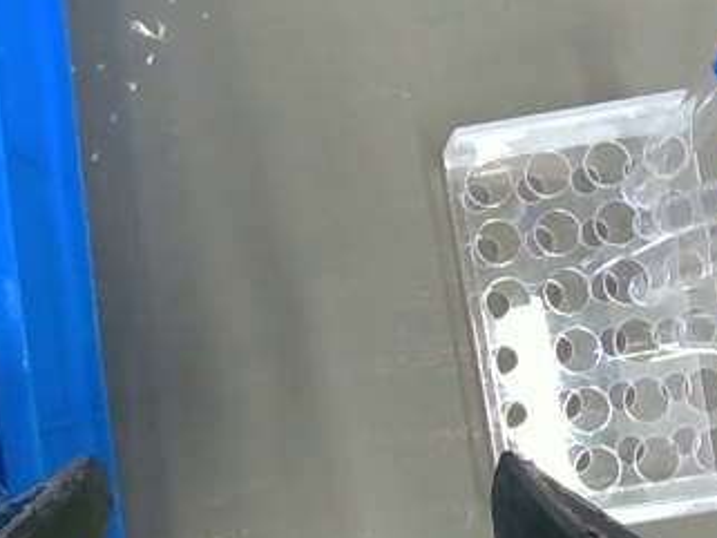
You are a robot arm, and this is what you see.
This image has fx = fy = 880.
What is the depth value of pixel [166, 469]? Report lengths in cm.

The depth is 30.5cm.

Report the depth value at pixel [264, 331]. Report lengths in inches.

Close to 12.2in.

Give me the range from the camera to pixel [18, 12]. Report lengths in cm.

27.1cm, roughly.

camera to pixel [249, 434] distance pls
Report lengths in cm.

Close to 30.7cm.

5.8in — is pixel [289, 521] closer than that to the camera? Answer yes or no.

No.

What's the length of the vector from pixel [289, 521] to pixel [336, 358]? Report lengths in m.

Best guess: 0.060m.

